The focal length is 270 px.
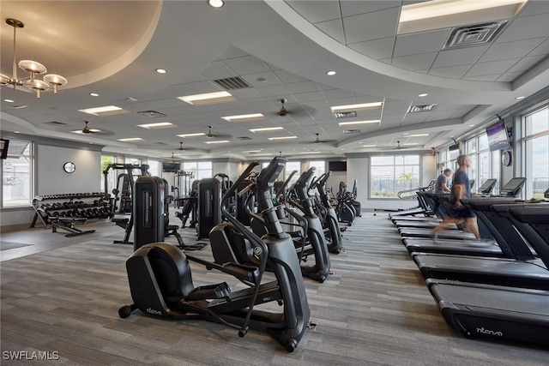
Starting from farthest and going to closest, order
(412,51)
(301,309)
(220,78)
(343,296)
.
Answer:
(220,78), (412,51), (343,296), (301,309)

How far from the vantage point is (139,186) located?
15.1ft

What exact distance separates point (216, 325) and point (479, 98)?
19.1 ft

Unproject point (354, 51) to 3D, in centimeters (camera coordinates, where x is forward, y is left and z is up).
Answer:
(363, -108, 178)

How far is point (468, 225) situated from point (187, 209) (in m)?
6.30

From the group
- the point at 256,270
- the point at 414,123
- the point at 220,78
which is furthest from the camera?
the point at 414,123

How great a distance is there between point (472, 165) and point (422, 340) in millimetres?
8185

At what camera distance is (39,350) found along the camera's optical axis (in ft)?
6.69

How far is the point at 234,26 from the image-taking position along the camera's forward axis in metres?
2.75

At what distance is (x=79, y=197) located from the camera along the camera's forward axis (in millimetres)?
9133

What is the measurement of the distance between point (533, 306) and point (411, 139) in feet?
29.5

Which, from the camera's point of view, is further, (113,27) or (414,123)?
(414,123)

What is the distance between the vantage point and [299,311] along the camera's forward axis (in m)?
2.12

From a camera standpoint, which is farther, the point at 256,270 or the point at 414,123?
the point at 414,123

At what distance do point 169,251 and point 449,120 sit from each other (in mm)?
7977

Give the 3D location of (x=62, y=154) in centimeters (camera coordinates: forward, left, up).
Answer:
(937, 740, 99)

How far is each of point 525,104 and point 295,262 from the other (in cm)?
592

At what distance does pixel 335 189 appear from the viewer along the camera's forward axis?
15.0m

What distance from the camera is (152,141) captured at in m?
10.7

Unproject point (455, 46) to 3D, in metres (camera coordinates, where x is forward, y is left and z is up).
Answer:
(3.45, -2.33, 1.75)

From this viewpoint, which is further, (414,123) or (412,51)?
(414,123)

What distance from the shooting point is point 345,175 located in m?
15.0

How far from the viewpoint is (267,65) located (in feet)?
13.1
